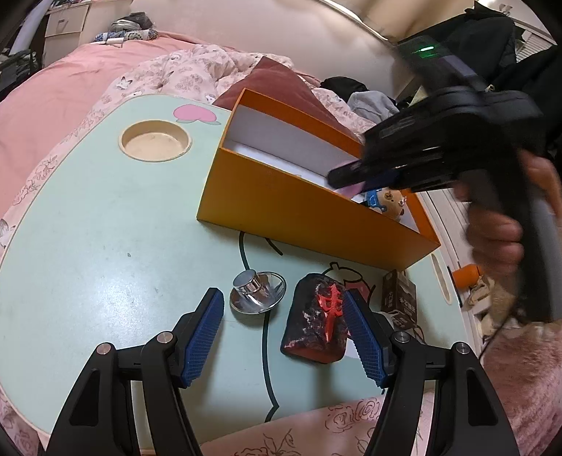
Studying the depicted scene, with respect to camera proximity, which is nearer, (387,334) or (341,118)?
(387,334)

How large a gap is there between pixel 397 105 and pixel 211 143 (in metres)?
1.35

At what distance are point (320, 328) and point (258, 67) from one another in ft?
1.74

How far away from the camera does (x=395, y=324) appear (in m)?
0.19

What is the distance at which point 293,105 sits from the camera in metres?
0.33

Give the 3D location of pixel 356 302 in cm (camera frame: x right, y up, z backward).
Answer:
(3.7, -3.6, -10.0)

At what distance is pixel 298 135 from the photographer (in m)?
0.23

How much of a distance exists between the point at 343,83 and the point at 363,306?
4.386ft

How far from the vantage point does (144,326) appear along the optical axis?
0.342ft

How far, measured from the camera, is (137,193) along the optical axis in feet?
0.49

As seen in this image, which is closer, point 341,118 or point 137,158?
point 137,158

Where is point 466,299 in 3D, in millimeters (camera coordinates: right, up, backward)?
(651, -243, -557)

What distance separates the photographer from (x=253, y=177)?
0.429ft

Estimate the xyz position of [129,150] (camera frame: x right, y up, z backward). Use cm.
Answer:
(-14.9, 7.8, -17.5)

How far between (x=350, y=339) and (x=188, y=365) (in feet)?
0.47

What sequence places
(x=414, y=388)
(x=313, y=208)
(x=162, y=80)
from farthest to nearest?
(x=162, y=80) > (x=313, y=208) > (x=414, y=388)

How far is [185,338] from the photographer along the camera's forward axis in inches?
2.96

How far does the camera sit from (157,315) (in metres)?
0.11

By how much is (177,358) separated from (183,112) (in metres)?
0.28

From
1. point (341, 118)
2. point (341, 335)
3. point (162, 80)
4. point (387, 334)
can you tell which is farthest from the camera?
point (341, 118)

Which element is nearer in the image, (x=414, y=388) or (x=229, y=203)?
(x=414, y=388)

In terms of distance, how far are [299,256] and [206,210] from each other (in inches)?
3.44

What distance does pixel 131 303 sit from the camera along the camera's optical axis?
108 mm
